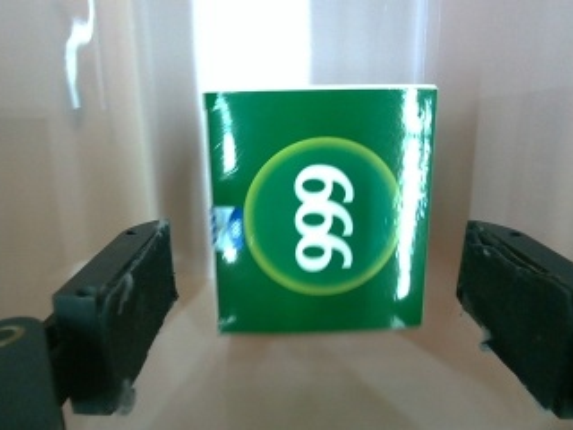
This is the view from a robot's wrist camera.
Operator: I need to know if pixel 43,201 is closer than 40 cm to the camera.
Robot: Yes.
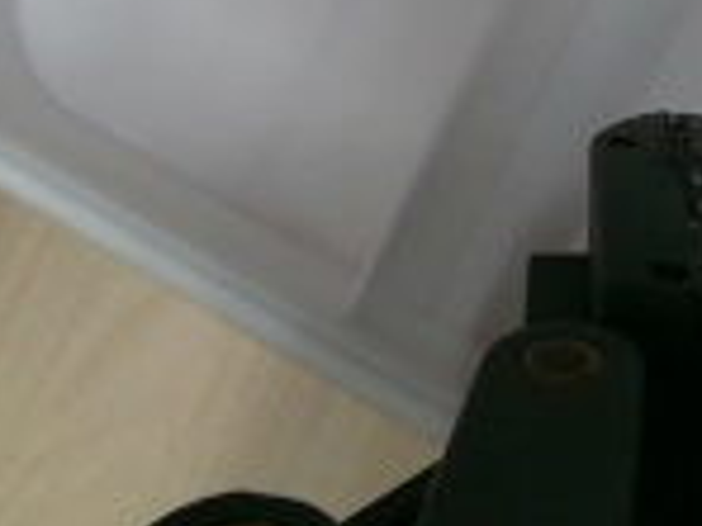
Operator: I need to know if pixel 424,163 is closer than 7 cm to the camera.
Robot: No.
